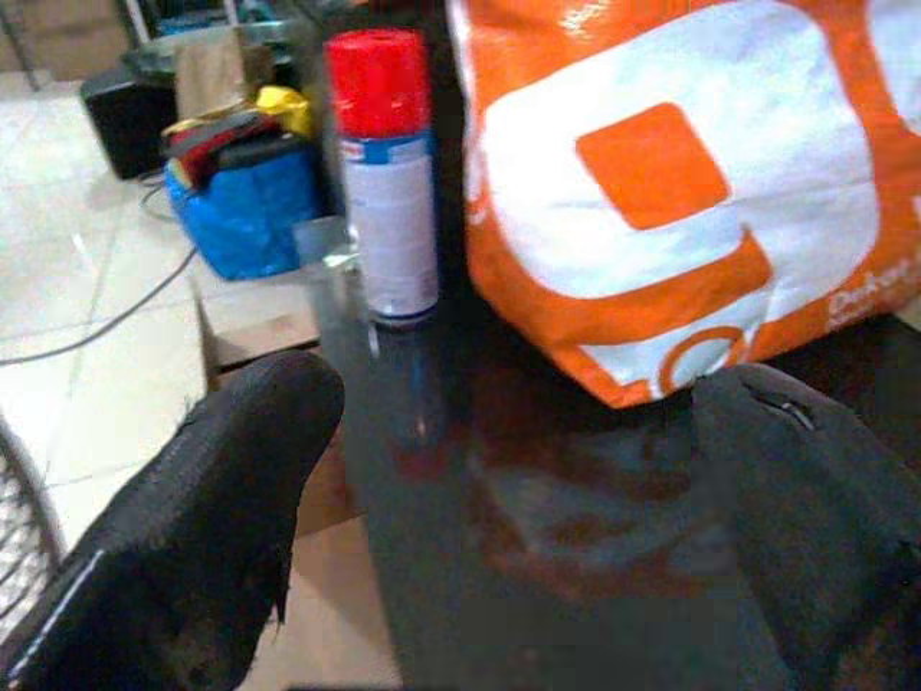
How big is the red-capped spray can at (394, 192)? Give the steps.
True size ≈ 20.1 cm
Edge pixels: (372, 30), (412, 323)
Apparent size = sqrt((412 - 372)^2 + (323 - 30)^2) = 296 px
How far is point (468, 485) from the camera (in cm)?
34.3
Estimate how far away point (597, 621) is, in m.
0.276
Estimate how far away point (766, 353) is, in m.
0.369
